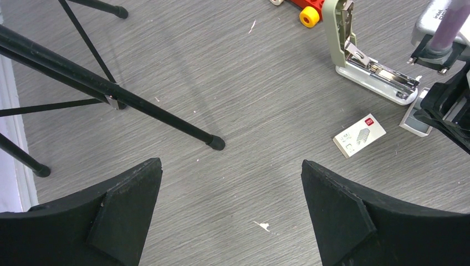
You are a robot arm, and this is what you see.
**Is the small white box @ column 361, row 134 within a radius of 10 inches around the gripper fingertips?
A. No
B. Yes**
B.

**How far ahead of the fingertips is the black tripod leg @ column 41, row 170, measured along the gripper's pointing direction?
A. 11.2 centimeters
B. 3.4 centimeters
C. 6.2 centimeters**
A.

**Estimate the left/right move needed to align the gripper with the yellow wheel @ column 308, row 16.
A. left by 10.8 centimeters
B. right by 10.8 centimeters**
B.

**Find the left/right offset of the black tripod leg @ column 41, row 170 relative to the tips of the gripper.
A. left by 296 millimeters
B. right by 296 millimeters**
A.

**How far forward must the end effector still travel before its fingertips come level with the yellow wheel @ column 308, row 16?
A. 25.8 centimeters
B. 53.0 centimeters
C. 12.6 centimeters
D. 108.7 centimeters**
A.

